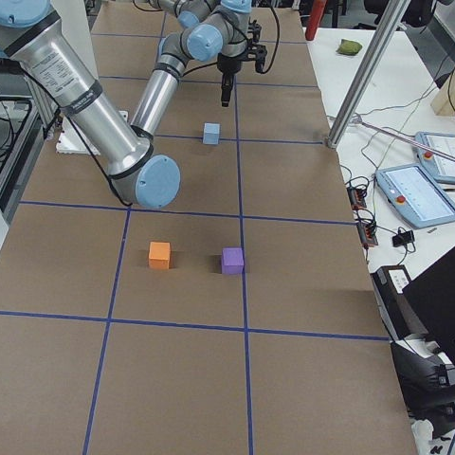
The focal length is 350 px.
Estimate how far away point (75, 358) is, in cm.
95.7
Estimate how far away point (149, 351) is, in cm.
96.9
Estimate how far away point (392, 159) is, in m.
1.538
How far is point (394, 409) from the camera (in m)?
0.887
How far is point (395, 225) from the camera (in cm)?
134.0
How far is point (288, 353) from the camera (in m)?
0.964
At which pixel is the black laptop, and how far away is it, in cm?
(445, 298), 86.9 cm
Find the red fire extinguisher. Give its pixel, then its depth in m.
(316, 13), 2.005 m
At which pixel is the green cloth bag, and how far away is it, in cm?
(347, 46), 201.8 cm
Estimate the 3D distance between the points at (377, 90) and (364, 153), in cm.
52.4
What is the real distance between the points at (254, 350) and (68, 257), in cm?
63.7
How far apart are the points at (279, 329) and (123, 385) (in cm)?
45.8
